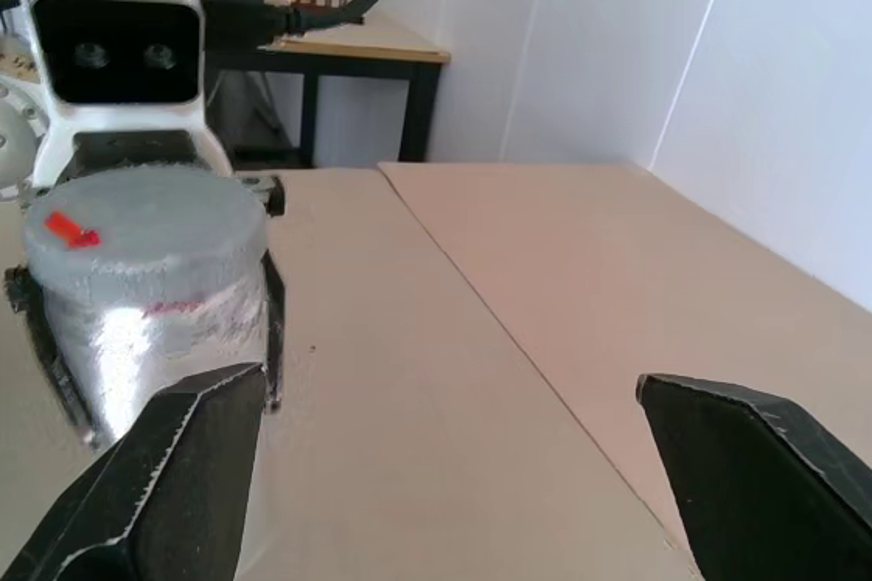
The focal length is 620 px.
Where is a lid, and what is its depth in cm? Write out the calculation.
Location: (143, 233)
Edge pixels: (24, 246), (264, 224)
Size in pixels = √((264 - 24)² + (246 - 224)²) = 241 px
Actual size ≈ 4.7 cm
Depth = focal length × actual size / size in pixels = 620 × 4.7 / 241 = 12.1 cm
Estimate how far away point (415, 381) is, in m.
0.409
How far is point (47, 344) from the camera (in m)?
0.140
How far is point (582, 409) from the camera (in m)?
0.408
